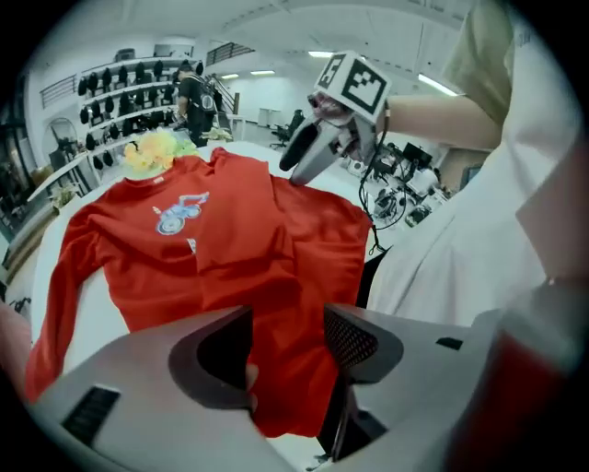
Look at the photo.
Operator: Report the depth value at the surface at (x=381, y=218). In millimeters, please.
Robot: 2013 mm
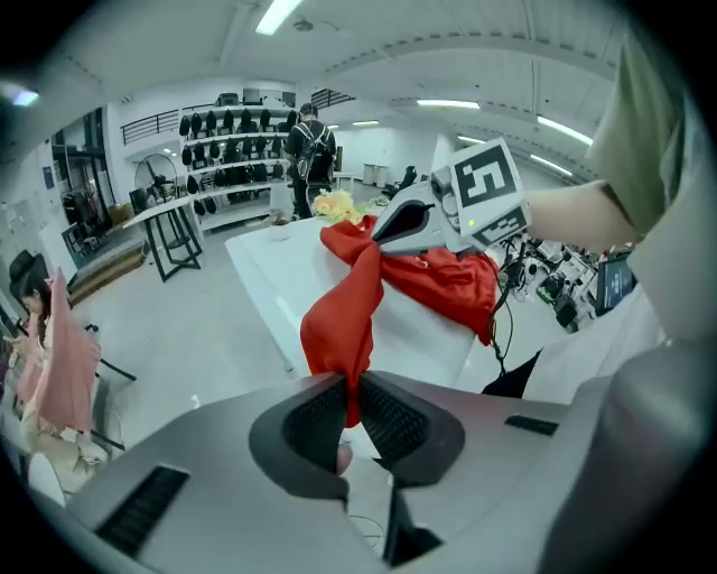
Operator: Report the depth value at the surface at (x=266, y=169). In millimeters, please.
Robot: 2211 mm
